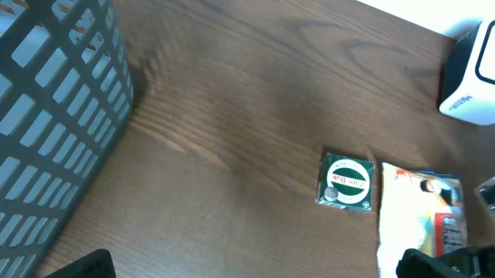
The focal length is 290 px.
Prompt: How far should the hand move laterally to line up with the green Zam-Buk box seen at (346,172)?
(1) right 11.6 centimeters
(2) left 11.6 centimeters
Response: (1) right 11.6 centimeters

Prompt: How far must you still advance to be level with the green Zam-Buk box seen at (346,172)?
(1) 25.3 centimeters
(2) 249.9 centimeters
(3) 116.5 centimeters
(4) 54.3 centimeters
Response: (1) 25.3 centimeters

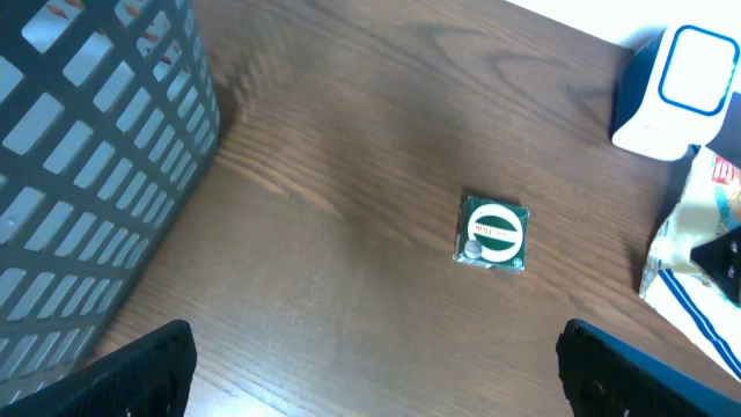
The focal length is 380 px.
Prompt: How far should the hand move laterally to line up with the green Zam-Buk box seen at (492,221)?
(1) right 11.6 centimeters
(2) left 11.6 centimeters
Response: (1) right 11.6 centimeters

Prompt: How far must you still advance to be level with the green Zam-Buk box seen at (492,221)?
(1) 25.3 centimeters
(2) 12.3 centimeters
(3) 6.0 centimeters
Response: (1) 25.3 centimeters

